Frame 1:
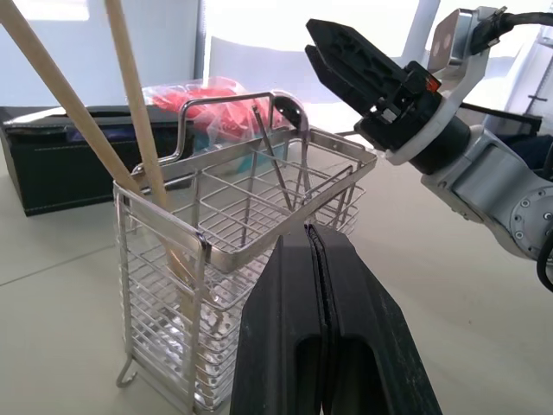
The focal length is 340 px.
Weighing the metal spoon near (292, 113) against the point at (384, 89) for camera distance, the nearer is the point at (384, 89).
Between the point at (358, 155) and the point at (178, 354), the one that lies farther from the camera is the point at (358, 155).
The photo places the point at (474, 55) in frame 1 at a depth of 216 mm.
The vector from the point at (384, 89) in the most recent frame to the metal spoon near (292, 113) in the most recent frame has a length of 86 mm.
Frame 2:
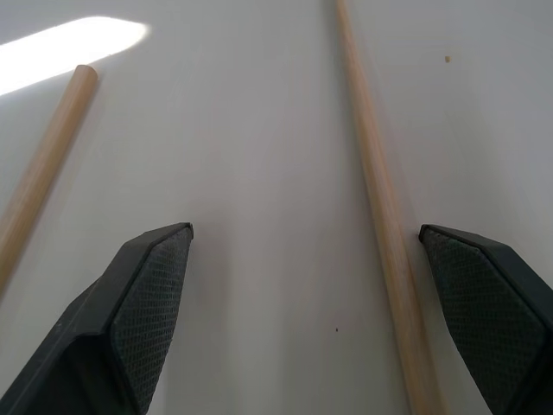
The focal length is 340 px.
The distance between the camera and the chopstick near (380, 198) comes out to 105 mm.
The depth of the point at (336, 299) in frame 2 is 97 mm.
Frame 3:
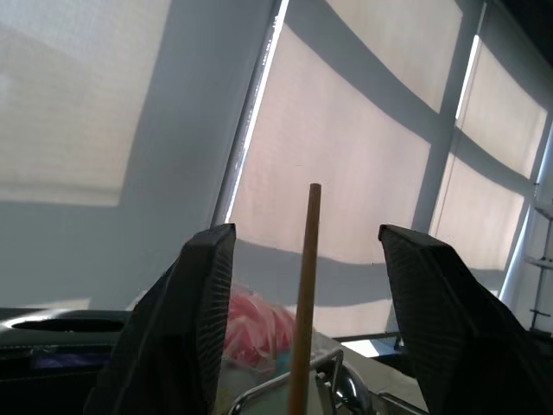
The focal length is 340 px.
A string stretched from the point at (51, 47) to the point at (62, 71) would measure 47 mm.
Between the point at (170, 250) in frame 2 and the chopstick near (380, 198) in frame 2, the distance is 63 mm.
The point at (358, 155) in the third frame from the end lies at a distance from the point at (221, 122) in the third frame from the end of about 292 mm.
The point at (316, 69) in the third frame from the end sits 242 mm from the camera.
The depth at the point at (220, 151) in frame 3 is 969 mm.
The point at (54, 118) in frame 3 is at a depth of 729 mm.
